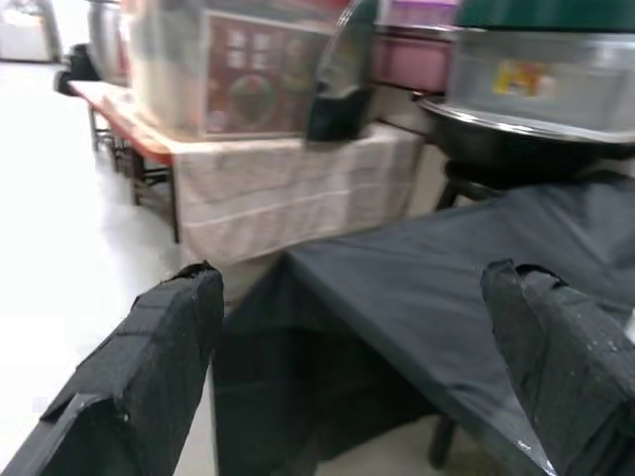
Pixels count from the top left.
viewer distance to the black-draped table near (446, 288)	352mm.
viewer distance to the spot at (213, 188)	766mm.
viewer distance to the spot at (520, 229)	487mm.
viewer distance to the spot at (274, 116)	821mm.
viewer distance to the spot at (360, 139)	929mm.
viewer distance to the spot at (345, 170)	927mm.
